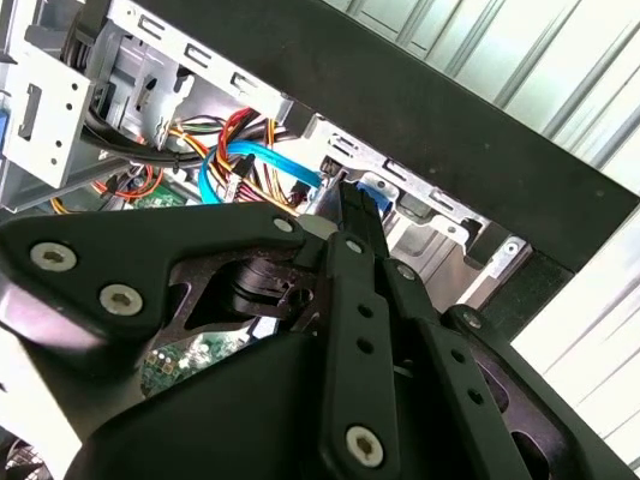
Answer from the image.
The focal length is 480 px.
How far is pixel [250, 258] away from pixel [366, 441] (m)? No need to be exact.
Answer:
0.06 metres
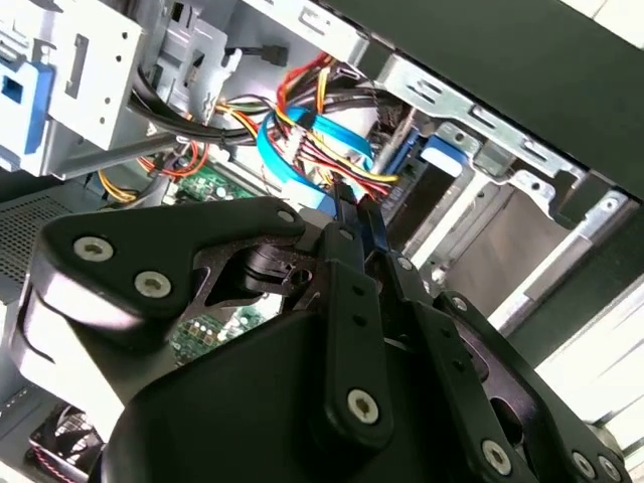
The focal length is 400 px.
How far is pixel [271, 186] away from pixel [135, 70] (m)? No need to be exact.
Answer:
0.18 metres
